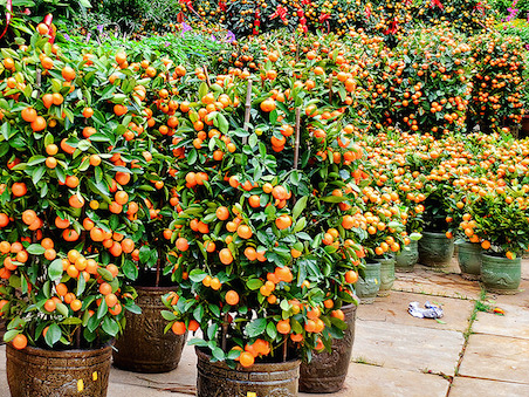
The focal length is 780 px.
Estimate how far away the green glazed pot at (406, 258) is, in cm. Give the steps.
Edge pixels: (412, 240), (412, 271)
Actual size ≈ 25.7 cm
Size in the image = 271 - 240 = 31 px
Depth = focal length · actual size / size in the image = 780 · 25.7 / 31 = 646.6 cm
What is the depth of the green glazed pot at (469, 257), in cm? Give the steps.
Edge pixels: (469, 241), (469, 279)
Actual size ≈ 30.6 cm
Size in the image = 279 - 241 = 38 px
Depth = focal length · actual size / size in the image = 780 · 30.6 / 38 = 628.1 cm
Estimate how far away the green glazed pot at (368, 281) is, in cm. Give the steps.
Edge pixels: (376, 261), (363, 302)
Actual size ≈ 31.1 cm
Size in the image = √((376 - 363)² + (302 - 261)²) = 43 px
Depth = focal length · actual size / size in the image = 780 · 31.1 / 43 = 564.1 cm
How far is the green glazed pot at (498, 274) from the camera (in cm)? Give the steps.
Edge pixels: (480, 274), (521, 274)
Actual size ≈ 31.3 cm
Size in the image = 521 - 480 = 41 px
Depth = focal length · actual size / size in the image = 780 · 31.3 / 41 = 595.5 cm
